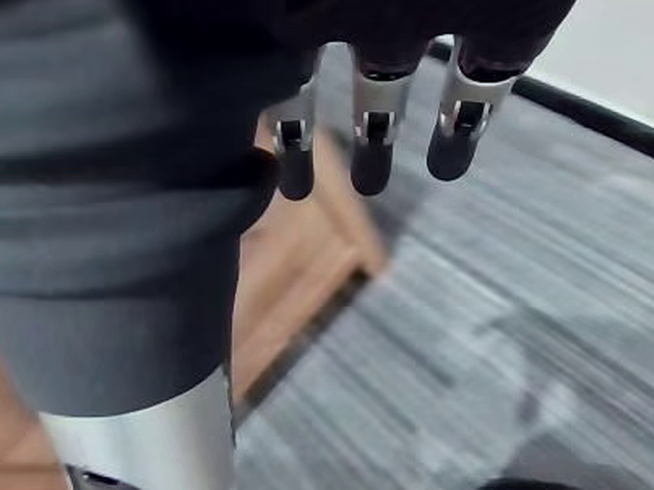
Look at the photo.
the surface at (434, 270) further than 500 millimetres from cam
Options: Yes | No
Yes
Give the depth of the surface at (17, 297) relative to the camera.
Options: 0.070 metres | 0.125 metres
0.070 metres
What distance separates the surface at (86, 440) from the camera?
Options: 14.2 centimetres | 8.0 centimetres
8.0 centimetres
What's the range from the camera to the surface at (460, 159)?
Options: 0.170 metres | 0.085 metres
0.170 metres
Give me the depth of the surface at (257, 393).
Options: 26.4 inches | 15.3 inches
26.4 inches
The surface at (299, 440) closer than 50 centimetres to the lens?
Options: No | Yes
No
